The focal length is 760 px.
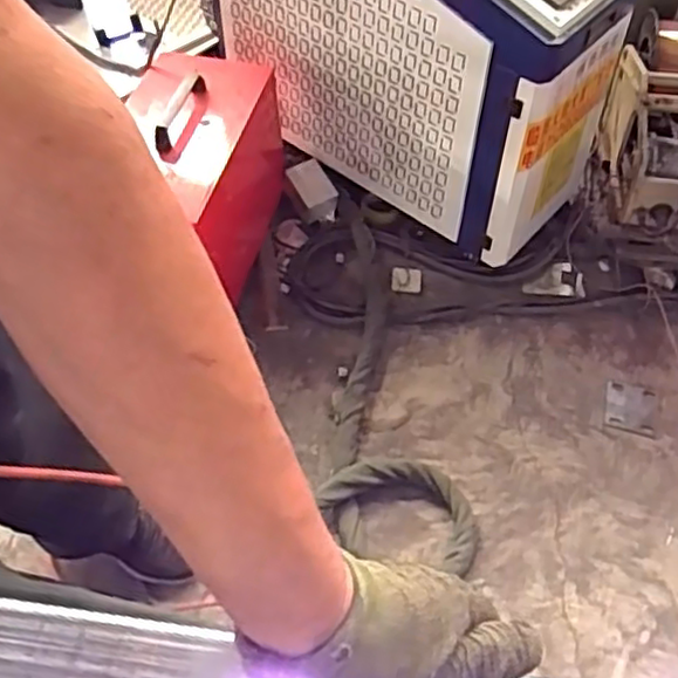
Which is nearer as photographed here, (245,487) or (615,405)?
(245,487)

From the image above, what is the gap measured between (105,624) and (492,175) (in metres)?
1.195

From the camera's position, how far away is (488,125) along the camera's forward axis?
1.367 meters

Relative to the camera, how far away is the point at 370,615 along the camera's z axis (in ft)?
1.330

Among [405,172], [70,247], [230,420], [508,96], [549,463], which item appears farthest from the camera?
[405,172]

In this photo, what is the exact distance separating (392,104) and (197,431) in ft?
4.186

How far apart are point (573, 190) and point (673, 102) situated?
36.5 centimetres

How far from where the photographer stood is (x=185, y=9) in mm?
2095

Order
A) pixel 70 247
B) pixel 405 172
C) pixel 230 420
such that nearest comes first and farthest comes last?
pixel 70 247 < pixel 230 420 < pixel 405 172

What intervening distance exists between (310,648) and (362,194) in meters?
1.459

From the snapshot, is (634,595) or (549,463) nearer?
(634,595)

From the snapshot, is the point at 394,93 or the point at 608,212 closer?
the point at 394,93

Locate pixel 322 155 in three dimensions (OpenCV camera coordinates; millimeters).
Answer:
(-39, -437, 1769)

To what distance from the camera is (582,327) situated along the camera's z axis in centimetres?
162.1

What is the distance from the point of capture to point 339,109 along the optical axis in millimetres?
1618

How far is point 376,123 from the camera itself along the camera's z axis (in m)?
1.566

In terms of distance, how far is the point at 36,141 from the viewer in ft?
0.899

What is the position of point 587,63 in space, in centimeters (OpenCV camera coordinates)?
(46.9, -51.7, 133.6)

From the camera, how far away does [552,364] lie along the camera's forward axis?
61.53 inches

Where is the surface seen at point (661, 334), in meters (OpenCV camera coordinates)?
(0.698, -0.009, 1.602)

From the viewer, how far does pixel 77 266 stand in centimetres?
30.1

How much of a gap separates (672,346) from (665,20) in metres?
0.760

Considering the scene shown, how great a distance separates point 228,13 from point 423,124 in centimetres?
54.4
